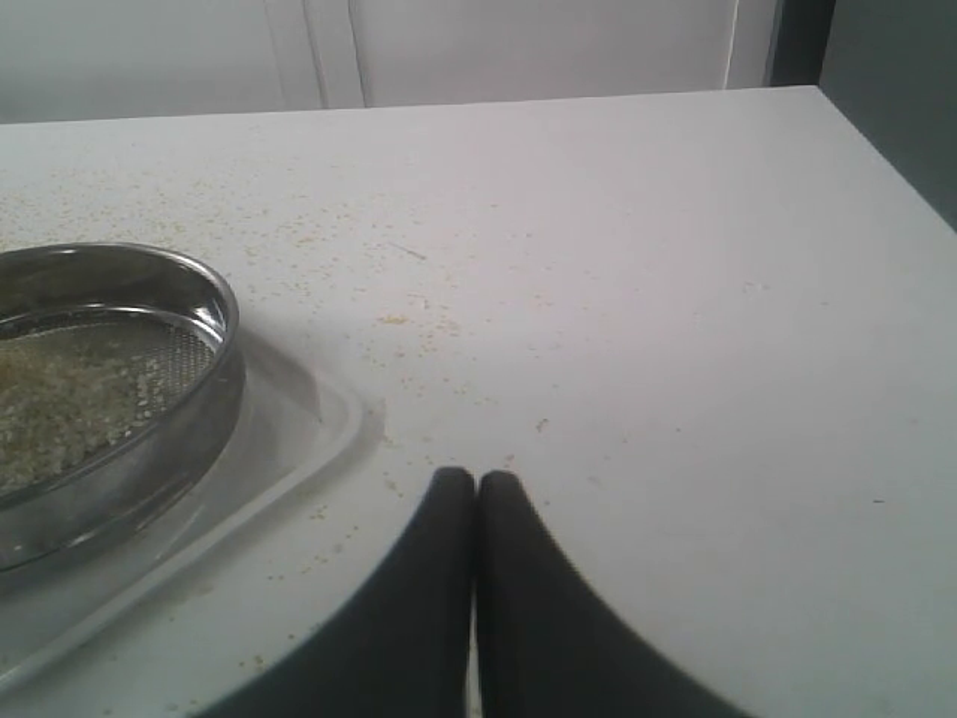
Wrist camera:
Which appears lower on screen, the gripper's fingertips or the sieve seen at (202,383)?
the gripper's fingertips
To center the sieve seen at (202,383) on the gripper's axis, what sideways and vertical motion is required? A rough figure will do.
left 0.11 m / down 0.05 m
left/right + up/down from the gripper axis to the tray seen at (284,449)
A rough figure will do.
left 0.08 m / down 0.10 m
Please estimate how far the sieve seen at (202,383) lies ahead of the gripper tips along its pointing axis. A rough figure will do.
0.17 m
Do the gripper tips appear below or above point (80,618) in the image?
above
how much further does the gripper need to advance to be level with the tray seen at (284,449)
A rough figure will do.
0.20 m
